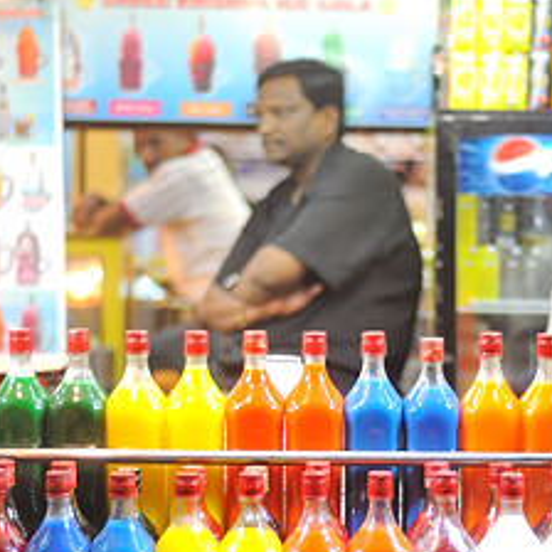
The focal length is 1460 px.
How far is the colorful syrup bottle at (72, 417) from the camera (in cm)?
265.0
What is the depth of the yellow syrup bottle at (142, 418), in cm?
264.8
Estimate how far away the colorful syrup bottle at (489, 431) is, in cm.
265.8
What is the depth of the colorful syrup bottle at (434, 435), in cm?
264.5
